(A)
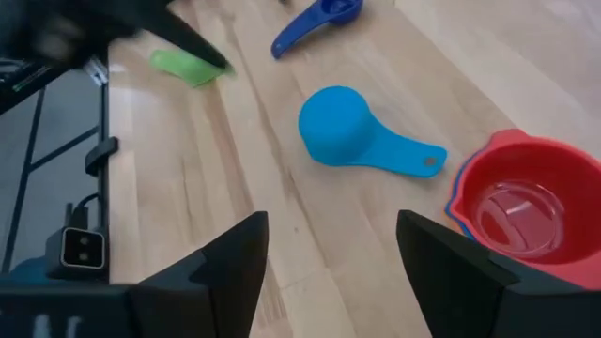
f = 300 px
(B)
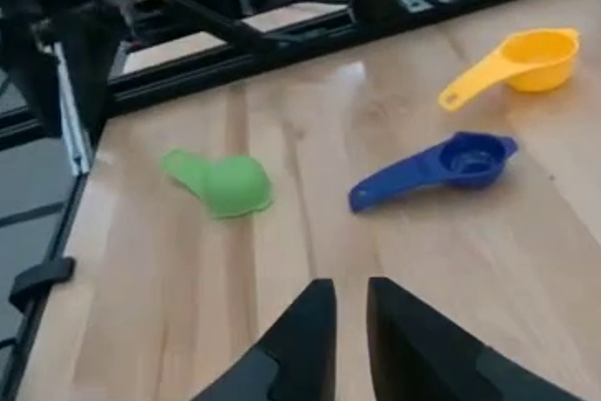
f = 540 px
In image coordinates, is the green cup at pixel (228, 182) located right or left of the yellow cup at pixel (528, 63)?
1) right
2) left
2

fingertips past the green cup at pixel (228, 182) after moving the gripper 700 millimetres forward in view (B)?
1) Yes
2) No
1

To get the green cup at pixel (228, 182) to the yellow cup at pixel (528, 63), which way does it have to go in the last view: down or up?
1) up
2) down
1

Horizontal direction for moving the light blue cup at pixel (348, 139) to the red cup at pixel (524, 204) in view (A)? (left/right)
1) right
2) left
1

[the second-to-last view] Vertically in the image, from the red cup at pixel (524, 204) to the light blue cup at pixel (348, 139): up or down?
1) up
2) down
1

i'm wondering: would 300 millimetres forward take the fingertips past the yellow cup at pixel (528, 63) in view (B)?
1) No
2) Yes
1

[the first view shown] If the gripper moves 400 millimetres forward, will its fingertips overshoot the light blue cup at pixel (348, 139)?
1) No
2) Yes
2

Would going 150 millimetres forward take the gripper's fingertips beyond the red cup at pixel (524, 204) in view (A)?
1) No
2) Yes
2

